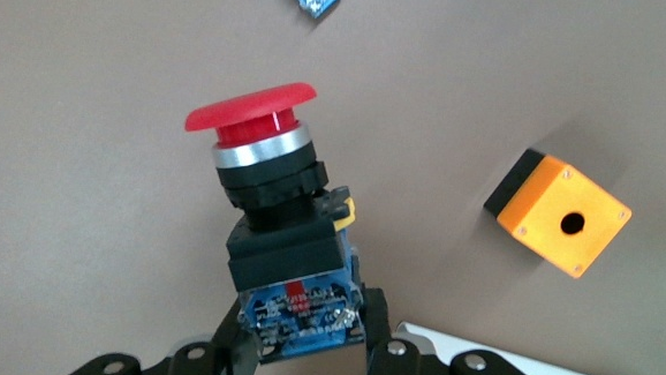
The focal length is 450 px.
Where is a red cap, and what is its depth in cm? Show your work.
Position in the image: (258, 115)
Endpoints: (247, 95), (258, 140)
Size in the image = √((258 − 247)² + (140 − 95)²) = 46 px
True size ≈ 1.3 cm
Distance = focal length × true size / size in the image = 450 × 1.3 / 46 = 12.7 cm
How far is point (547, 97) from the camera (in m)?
0.403
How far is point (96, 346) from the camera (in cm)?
43.0
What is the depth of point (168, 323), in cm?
43.0
